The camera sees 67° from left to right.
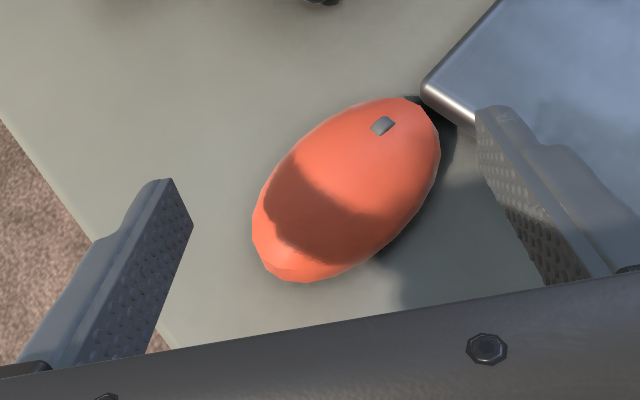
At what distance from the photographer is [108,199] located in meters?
0.25

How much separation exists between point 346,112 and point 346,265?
0.212ft

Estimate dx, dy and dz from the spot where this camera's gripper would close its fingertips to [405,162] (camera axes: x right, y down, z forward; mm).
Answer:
(32, -6, 36)

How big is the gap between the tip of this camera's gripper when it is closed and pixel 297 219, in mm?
39

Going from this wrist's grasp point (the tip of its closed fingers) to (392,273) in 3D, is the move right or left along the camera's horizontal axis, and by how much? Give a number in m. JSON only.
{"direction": "right", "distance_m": 0.029}

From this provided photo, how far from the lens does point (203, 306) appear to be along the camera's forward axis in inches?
8.58

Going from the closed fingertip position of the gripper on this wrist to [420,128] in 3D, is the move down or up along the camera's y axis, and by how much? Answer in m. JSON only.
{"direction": "up", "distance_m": 0.020}

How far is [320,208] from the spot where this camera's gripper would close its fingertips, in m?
0.04

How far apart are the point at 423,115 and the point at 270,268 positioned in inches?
3.58

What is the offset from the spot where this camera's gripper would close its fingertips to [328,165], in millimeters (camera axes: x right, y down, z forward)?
(2, -4, 35)

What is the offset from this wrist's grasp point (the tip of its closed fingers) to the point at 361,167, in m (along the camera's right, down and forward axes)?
(0.015, -0.004, 0.033)

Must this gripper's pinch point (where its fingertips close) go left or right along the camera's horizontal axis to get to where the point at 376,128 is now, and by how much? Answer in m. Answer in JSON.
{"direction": "right", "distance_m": 0.021}

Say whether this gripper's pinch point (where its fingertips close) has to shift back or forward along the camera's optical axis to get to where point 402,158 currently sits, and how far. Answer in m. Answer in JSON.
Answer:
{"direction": "forward", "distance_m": 0.036}

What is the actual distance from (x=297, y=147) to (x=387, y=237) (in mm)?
53

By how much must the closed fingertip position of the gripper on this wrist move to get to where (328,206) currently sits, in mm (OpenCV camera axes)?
(2, 11, 32)

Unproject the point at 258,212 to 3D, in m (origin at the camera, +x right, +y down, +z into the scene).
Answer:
(-0.026, 0.005, 0.201)

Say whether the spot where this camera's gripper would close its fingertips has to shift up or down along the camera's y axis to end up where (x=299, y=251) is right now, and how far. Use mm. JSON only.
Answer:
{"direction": "down", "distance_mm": 29}

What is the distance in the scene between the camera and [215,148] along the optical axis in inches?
9.61

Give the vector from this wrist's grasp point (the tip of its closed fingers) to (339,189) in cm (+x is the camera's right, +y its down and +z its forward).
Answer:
(0.6, 0.5, 3.2)

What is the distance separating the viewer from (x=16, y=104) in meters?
0.29
